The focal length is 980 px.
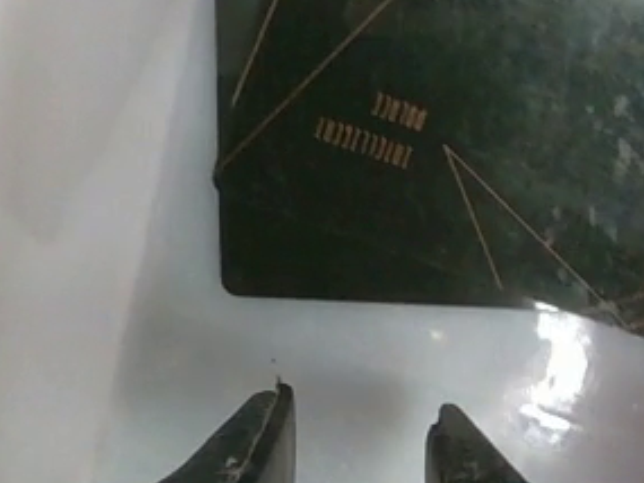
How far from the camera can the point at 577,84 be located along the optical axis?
144mm

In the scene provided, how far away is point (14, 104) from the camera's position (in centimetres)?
15.5

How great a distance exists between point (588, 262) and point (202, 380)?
0.220ft

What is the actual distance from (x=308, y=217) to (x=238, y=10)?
0.034 meters

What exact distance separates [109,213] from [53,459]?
0.048 m

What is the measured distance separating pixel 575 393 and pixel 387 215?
0.142 ft

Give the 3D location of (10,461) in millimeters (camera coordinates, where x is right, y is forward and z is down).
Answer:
(-55, 174, 39)

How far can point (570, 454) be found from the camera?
163 mm

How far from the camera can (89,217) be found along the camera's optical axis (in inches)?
6.28

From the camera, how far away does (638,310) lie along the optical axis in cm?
15.4

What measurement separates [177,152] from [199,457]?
0.055 metres

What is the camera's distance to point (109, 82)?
0.152 meters

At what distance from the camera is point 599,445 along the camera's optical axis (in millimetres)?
162

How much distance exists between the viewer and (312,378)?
0.537ft

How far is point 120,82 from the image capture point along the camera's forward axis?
6.00 inches

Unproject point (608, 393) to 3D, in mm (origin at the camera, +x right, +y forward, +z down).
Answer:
(48, 159, 25)

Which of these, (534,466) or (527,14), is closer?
(527,14)

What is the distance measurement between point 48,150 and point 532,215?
76 mm

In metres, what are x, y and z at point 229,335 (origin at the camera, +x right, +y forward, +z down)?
(-0.015, 0.163, 0.016)
